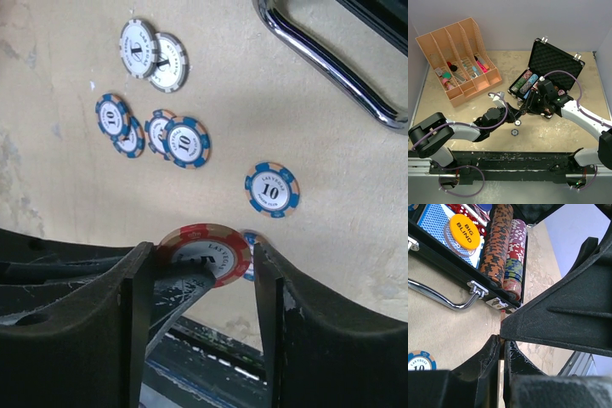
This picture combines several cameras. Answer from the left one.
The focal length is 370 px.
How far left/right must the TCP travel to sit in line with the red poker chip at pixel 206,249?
right 0.001m
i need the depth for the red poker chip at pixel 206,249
0.149m
